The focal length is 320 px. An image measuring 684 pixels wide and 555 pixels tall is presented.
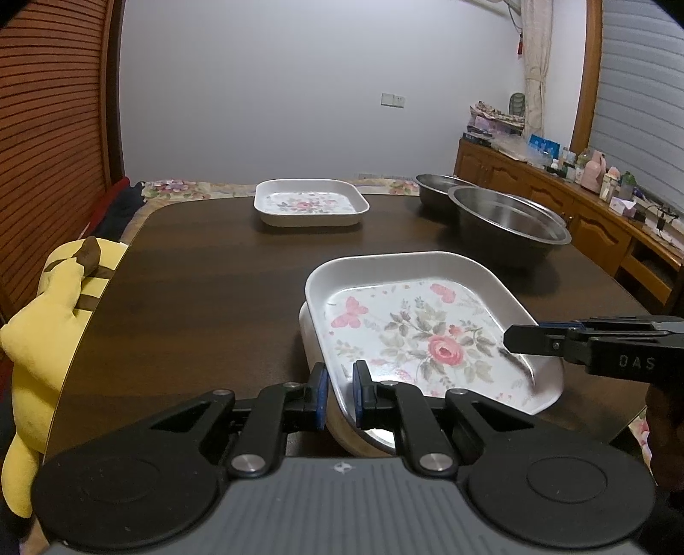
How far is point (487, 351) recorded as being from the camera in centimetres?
20.9

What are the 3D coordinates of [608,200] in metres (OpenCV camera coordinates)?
(1.338, -0.516, 1.180)

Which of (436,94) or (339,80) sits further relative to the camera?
(436,94)

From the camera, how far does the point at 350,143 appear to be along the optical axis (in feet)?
6.589

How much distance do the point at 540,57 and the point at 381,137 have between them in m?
1.373

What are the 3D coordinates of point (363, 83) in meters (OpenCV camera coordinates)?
(0.101, -1.424, 1.763)

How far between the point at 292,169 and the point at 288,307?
6.564 ft

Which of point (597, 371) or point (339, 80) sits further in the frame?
point (339, 80)

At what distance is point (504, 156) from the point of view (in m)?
1.681

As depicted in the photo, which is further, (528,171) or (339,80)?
(339,80)

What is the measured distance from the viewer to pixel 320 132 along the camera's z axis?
6.274 ft

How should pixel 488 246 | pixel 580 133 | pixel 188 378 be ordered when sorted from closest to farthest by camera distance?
pixel 188 378, pixel 488 246, pixel 580 133

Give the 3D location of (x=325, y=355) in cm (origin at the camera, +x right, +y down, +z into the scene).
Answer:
(-1.1, 2.9, 16.4)

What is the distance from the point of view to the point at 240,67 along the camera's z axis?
4.953 feet

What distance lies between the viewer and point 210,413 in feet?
0.258

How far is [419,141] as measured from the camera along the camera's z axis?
2.082m

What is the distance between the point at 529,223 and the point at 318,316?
0.358 m

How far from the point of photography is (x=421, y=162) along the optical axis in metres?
2.191

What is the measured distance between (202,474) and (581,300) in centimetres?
42.2

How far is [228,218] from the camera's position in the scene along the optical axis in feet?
1.300

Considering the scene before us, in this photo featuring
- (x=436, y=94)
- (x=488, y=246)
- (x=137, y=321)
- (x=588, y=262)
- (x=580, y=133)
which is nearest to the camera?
(x=137, y=321)

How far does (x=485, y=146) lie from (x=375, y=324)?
87.16 inches

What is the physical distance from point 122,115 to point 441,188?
2.134 meters
